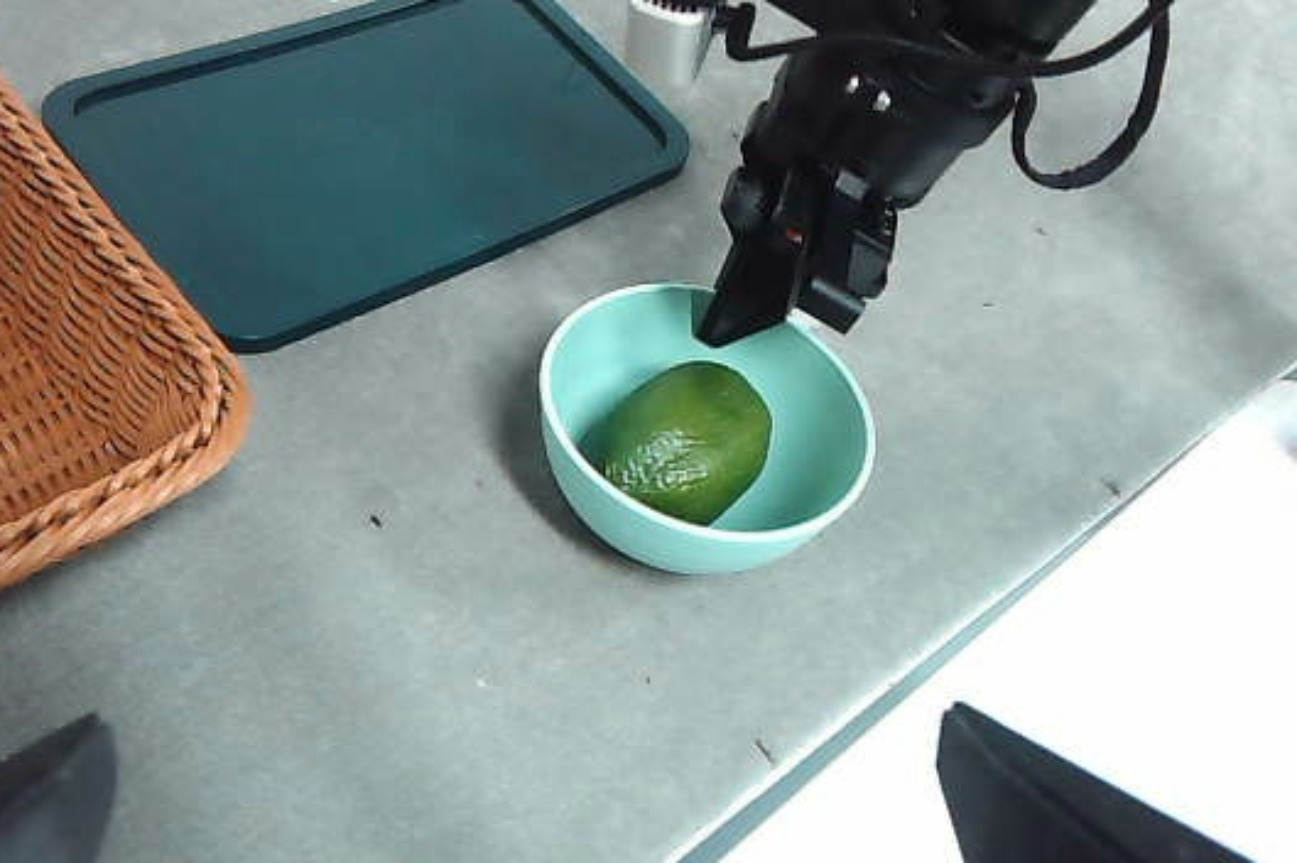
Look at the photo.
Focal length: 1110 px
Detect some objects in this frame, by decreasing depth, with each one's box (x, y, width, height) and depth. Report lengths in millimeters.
1. mint green bowl: [539, 284, 336, 290], 409 mm
2. green avocado: [581, 360, 191, 165], 387 mm

